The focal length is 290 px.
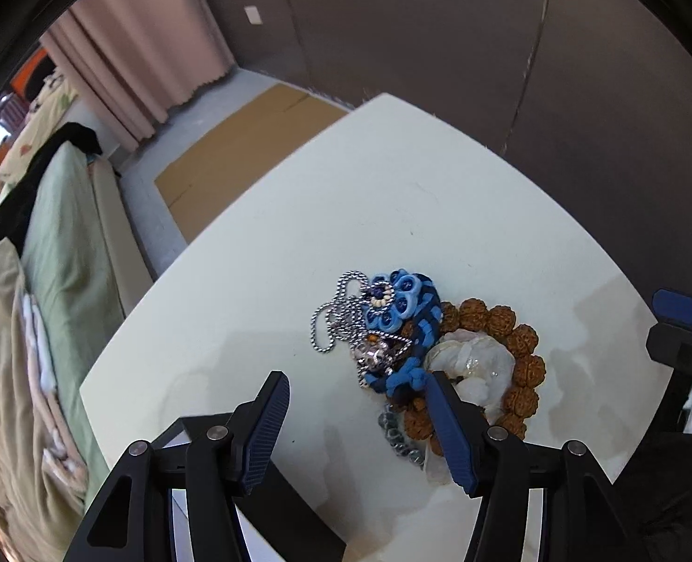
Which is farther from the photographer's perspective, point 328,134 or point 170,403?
point 328,134

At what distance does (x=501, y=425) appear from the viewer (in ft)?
0.389

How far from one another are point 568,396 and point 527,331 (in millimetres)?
60

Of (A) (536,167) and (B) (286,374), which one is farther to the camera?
(A) (536,167)

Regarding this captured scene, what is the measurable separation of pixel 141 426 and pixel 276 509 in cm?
14.8

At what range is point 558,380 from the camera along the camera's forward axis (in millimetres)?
138

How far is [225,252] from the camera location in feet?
0.694

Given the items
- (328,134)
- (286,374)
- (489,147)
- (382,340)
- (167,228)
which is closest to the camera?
(382,340)

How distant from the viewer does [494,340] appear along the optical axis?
5.59 inches

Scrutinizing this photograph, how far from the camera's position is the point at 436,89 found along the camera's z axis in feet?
1.840

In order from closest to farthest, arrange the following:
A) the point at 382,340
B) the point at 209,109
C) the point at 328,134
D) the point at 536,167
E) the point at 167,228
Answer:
the point at 382,340, the point at 328,134, the point at 536,167, the point at 167,228, the point at 209,109

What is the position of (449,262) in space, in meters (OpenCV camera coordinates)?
(0.067, -0.013, 0.178)

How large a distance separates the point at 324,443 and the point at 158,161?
1388 millimetres

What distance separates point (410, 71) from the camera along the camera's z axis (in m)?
0.571

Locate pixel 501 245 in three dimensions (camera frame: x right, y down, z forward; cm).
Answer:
(10.5, -2.6, 17.5)

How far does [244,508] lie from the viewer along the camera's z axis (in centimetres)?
9.5

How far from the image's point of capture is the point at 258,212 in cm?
21.8

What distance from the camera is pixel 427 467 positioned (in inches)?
5.37

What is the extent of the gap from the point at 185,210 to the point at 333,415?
957 mm

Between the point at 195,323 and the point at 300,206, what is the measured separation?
120 millimetres

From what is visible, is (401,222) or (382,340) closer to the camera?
(382,340)

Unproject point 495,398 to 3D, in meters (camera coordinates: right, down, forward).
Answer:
(0.078, 0.061, 0.126)

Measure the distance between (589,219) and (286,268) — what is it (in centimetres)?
63.6
